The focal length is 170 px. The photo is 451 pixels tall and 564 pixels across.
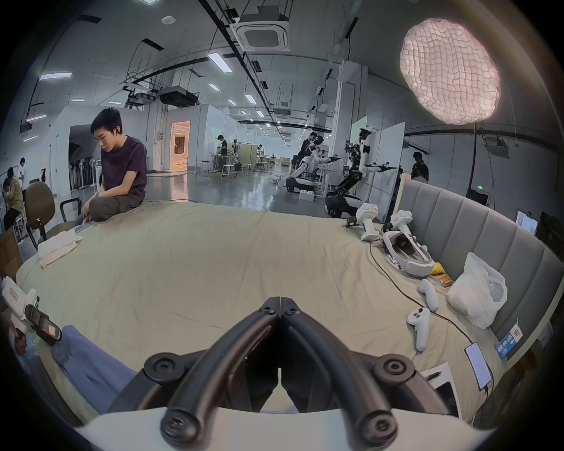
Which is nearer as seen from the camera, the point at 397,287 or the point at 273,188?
the point at 397,287

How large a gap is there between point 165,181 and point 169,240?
4.912m

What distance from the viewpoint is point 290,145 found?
631.8 cm

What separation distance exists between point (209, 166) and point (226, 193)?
11.368 ft

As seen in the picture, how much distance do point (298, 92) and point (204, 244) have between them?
779.0 centimetres

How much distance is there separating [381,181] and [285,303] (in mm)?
3255

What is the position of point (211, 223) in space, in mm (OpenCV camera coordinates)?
(-337, -13, 746)

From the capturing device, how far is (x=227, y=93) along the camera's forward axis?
537.5cm

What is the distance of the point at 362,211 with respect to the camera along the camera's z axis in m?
0.803

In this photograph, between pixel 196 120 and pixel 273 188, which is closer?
pixel 273 188

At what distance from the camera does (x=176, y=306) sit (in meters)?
0.303

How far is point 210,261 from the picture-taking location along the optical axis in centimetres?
48.0

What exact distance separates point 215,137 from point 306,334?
761.1cm

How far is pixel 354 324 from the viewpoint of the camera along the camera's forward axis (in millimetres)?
322

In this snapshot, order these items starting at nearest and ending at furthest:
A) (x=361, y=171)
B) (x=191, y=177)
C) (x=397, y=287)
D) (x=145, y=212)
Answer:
1. (x=397, y=287)
2. (x=145, y=212)
3. (x=361, y=171)
4. (x=191, y=177)

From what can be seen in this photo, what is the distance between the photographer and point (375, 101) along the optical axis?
4808 mm

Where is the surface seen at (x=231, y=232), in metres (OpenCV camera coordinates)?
(-0.214, 0.027, 0.684)

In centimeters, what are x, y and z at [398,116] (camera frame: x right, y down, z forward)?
(496.9, -468.7, 495.7)

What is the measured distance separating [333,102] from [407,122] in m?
3.494

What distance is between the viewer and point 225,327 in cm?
28.6

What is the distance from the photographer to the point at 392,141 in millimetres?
2207

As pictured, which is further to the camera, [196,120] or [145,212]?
[196,120]

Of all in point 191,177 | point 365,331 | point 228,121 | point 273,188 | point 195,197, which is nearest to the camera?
point 365,331
